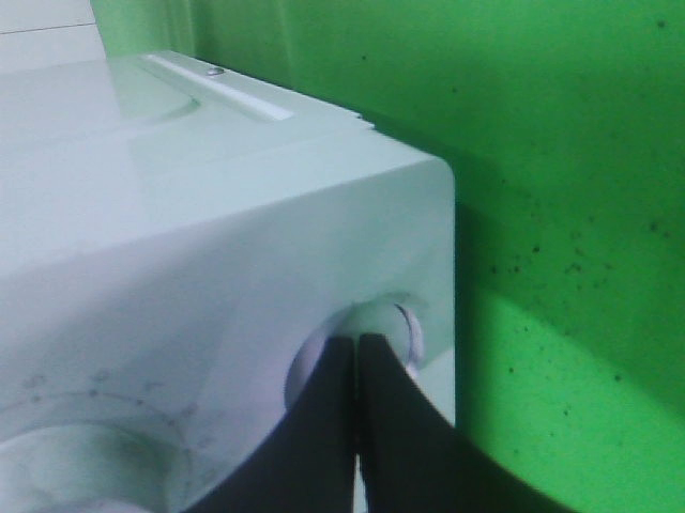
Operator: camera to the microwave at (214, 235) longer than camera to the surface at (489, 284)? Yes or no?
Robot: No.
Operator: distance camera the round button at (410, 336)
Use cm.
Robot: 12.3 cm.
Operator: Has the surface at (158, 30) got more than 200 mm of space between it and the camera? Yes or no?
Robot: Yes.
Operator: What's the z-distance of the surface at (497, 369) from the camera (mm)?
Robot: 147 mm.
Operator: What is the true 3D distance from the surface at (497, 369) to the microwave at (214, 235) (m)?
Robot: 0.092 m.
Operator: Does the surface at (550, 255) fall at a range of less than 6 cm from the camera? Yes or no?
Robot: No.
